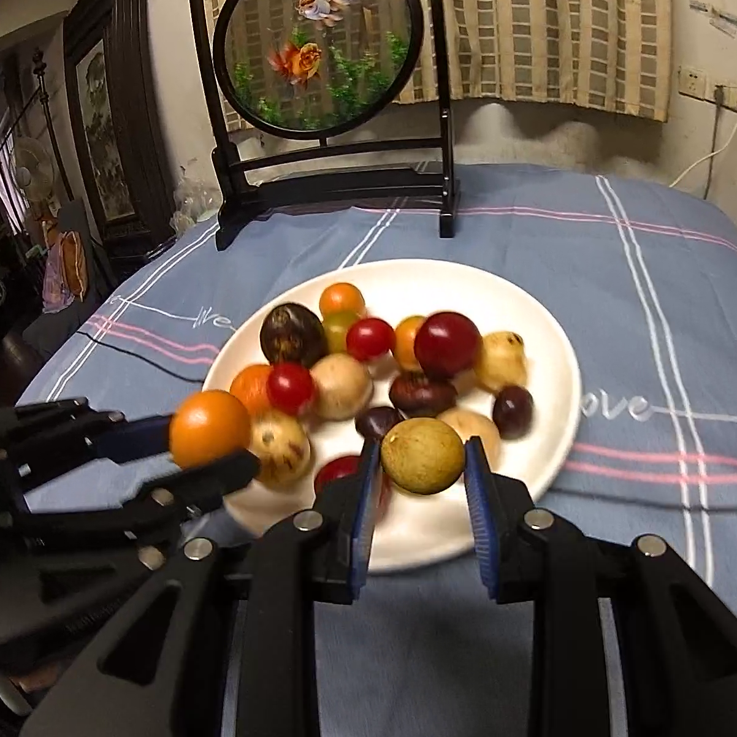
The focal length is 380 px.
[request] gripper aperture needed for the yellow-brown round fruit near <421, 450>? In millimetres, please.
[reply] The width across the yellow-brown round fruit near <421, 450> works out to 25 millimeters.
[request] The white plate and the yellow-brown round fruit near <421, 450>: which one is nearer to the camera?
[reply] Measured from the camera, the closer of the white plate and the yellow-brown round fruit near <421, 450> is the yellow-brown round fruit.
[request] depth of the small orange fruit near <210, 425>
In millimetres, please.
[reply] In camera coordinates, the small orange fruit near <210, 425> has a depth of 126 millimeters.
